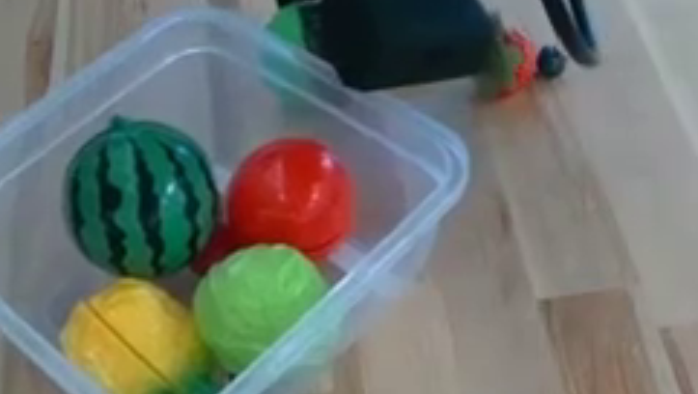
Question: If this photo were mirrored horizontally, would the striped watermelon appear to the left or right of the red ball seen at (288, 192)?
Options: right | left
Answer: right

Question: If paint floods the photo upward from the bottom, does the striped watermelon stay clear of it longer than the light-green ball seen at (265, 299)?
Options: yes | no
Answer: yes

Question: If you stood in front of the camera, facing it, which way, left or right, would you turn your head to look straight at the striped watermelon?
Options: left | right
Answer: right

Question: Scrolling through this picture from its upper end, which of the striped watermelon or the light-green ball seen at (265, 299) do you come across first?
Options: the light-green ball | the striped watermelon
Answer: the striped watermelon

